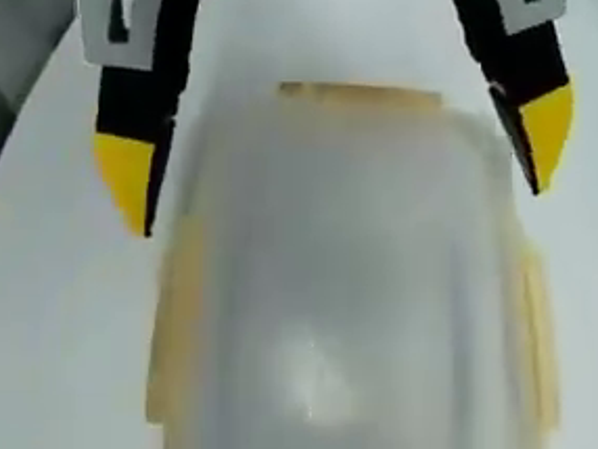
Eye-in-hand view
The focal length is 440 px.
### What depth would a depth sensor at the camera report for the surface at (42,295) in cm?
about 20.4 cm

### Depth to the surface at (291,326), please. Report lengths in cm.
about 19.4 cm

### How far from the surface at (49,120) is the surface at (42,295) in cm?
about 13.1 cm

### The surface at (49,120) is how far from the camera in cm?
about 26.5 cm

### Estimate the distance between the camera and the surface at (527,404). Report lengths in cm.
about 17.2 cm

